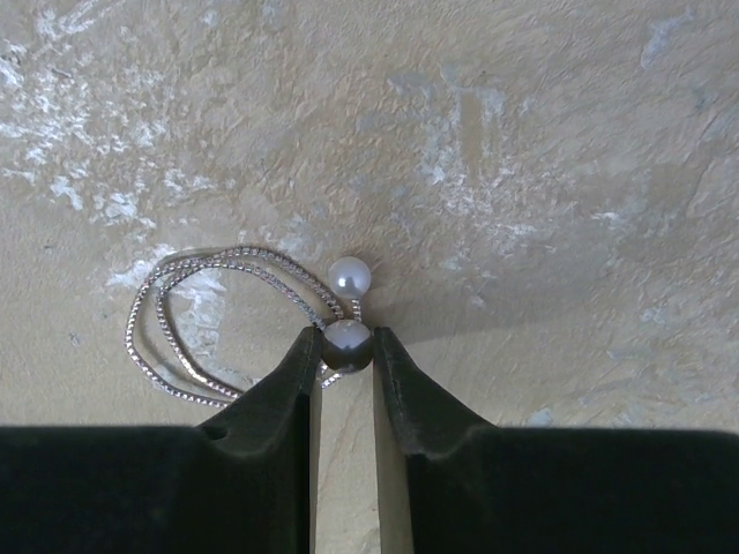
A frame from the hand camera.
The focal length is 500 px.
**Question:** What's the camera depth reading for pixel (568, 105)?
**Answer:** 12.0 centimetres

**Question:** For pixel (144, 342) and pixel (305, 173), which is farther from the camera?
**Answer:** Pixel (144, 342)

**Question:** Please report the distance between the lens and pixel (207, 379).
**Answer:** 16.0 centimetres

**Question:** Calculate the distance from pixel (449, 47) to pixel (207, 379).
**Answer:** 11.9 centimetres

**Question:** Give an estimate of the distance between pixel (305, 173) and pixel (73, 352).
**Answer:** 9.6 centimetres

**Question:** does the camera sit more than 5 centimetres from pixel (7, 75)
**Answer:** Yes

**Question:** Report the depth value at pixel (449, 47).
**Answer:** 11.3 centimetres

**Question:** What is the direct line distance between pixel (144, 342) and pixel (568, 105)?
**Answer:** 13.6 centimetres

